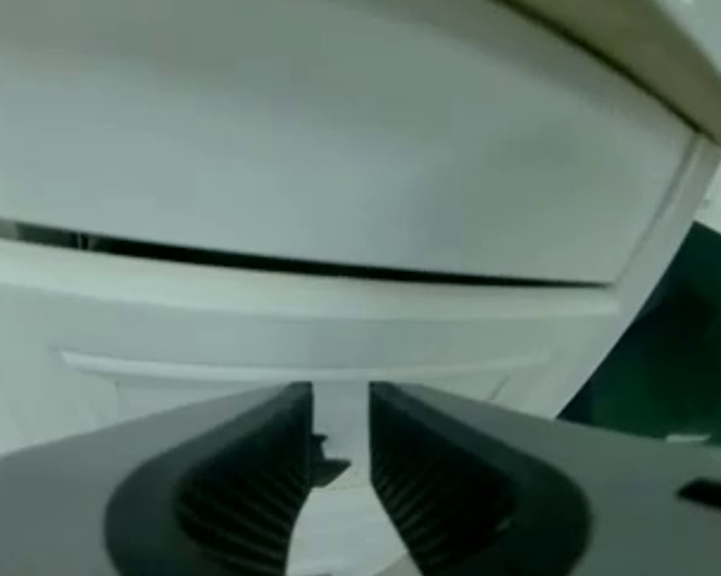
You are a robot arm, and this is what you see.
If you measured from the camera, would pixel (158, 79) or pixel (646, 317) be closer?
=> Pixel (158, 79).
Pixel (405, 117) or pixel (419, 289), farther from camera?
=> Pixel (419, 289).
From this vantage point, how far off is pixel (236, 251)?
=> 10.8cm.
